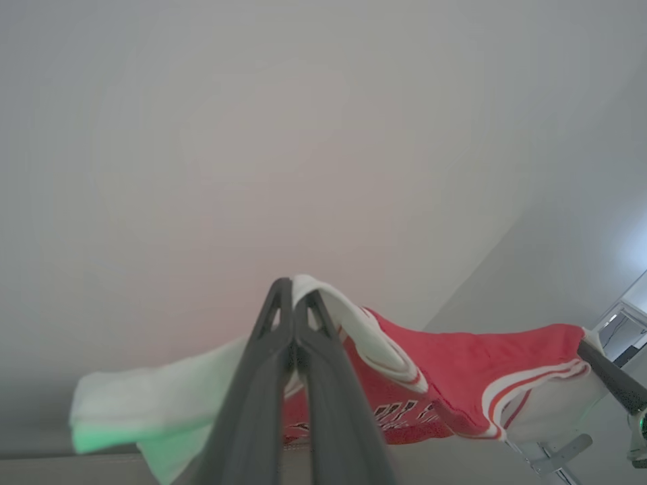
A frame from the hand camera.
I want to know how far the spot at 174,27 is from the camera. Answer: 202 mm.
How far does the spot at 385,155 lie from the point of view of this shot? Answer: That's 330 mm.
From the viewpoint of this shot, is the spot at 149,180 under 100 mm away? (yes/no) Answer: No.
